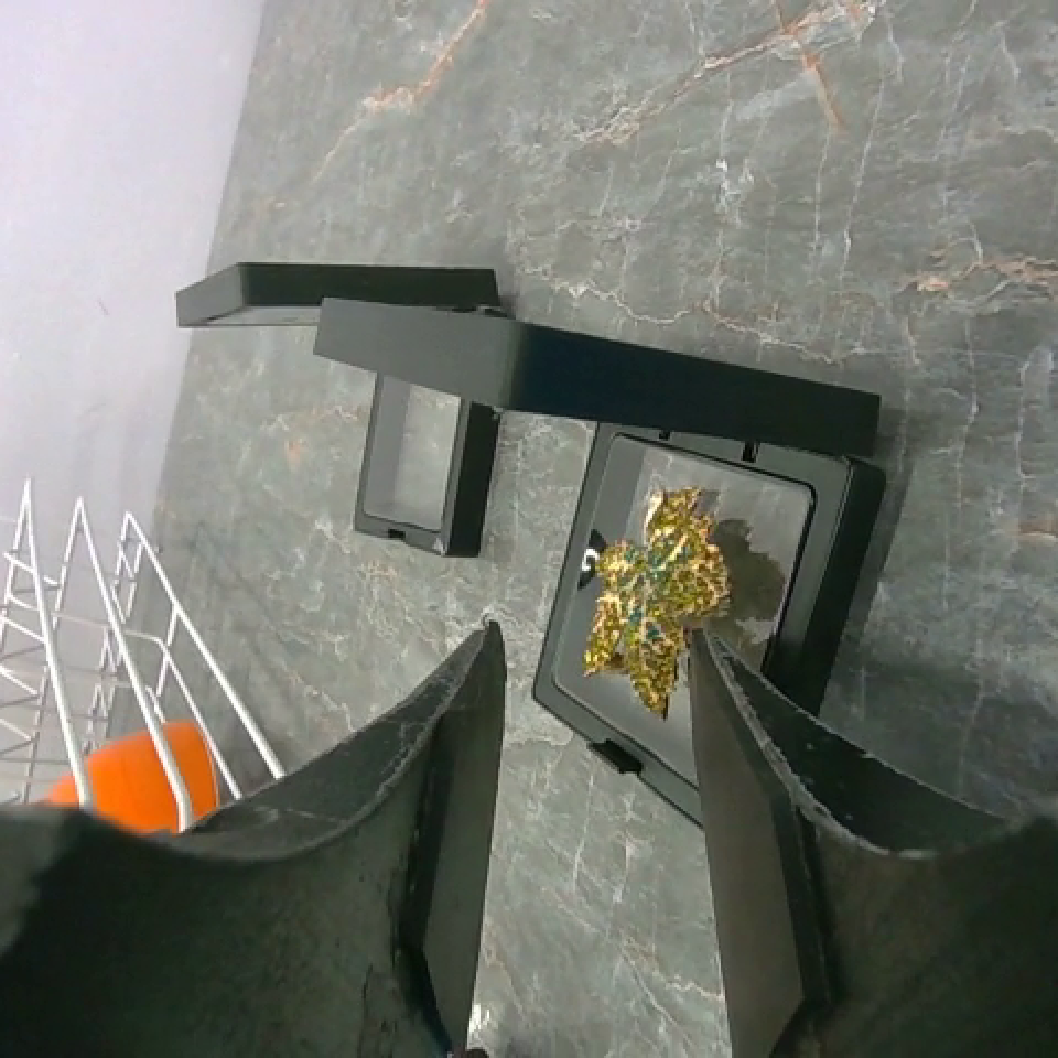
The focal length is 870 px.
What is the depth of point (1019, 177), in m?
0.131
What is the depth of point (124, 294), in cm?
59.7
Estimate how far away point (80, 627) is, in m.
0.654
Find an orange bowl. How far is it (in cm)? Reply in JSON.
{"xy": [131, 783], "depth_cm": 32.8}
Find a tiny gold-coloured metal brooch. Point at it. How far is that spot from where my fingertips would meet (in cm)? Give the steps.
Where the fingertips would meet: at (597, 651), depth ≈ 14.9 cm
Tiny gold-coloured metal brooch: at (664, 583), depth ≈ 15.4 cm
Forward = object depth − fingertip depth = 15.4 − 14.9 = 0.5 cm
Right of the fingertips ≈ 1.2 cm
Down from the fingertips ≈ -1.2 cm
Straight-line distance = √(forward² + right² + down²) = √(0.5² + 1.2² + (-1.2)²) = 1.8 cm
